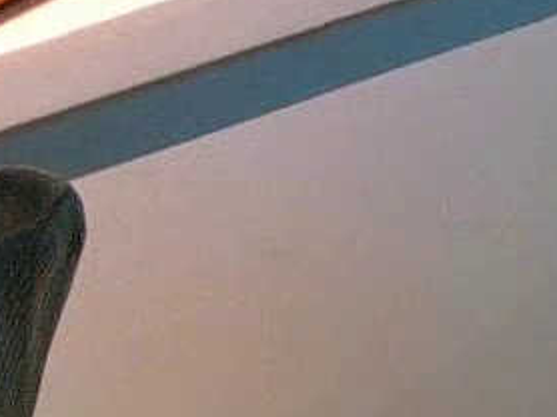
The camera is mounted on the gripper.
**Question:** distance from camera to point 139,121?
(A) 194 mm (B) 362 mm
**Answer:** (B)

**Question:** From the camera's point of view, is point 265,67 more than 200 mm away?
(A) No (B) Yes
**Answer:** (B)

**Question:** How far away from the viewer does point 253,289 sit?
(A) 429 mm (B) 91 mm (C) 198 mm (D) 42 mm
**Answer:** (A)

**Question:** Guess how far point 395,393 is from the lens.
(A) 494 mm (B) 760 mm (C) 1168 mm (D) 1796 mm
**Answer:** (A)

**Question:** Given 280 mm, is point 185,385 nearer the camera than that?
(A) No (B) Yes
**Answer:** (A)

